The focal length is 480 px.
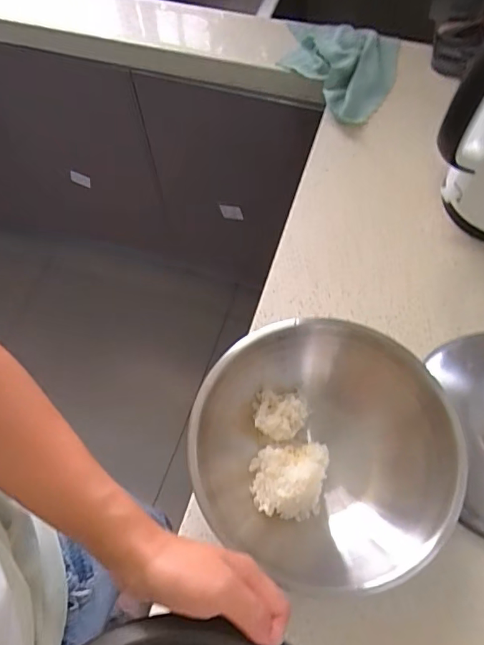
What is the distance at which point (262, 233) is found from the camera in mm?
1405

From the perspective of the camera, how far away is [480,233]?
565mm

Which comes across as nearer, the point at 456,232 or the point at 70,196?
the point at 456,232

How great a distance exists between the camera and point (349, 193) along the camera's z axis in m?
0.603

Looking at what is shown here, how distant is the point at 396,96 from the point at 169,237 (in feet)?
2.878

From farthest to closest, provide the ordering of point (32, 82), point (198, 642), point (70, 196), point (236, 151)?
point (70, 196)
point (236, 151)
point (32, 82)
point (198, 642)

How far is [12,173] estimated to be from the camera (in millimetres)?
1277

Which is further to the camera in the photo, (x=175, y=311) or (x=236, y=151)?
(x=175, y=311)

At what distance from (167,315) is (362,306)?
1.170 meters

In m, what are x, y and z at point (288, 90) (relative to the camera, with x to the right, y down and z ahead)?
(0.074, -0.368, 0.762)

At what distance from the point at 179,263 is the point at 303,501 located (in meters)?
1.168

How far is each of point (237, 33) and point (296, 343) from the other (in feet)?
2.029

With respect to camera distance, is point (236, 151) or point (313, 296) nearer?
point (313, 296)

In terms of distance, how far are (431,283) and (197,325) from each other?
46.01 inches

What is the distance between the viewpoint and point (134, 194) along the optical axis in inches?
51.44

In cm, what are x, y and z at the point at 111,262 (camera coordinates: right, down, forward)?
(-41.6, -18.9, 152.8)

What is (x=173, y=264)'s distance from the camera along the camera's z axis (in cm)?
151.4

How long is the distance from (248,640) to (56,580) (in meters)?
0.148

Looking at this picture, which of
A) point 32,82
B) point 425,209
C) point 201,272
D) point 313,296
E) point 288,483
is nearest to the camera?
point 288,483

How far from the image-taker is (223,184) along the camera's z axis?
1240 millimetres

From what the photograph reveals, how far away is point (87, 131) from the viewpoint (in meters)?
1.077

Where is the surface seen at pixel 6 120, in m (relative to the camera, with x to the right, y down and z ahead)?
(-0.529, -0.454, 1.078)

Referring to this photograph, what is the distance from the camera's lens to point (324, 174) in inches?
24.07
